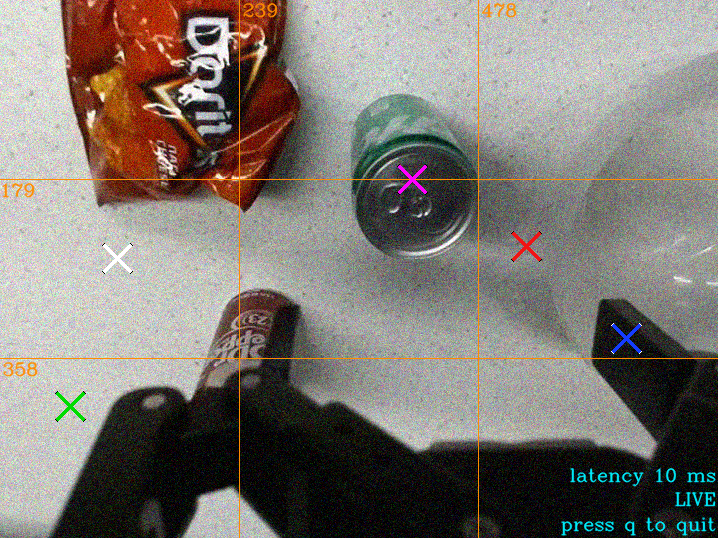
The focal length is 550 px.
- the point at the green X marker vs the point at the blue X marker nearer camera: The point at the blue X marker
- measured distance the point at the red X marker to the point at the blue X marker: 0.217m
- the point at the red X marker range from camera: 0.358m
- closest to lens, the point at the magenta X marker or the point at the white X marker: The point at the magenta X marker
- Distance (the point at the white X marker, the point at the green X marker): 0.141m
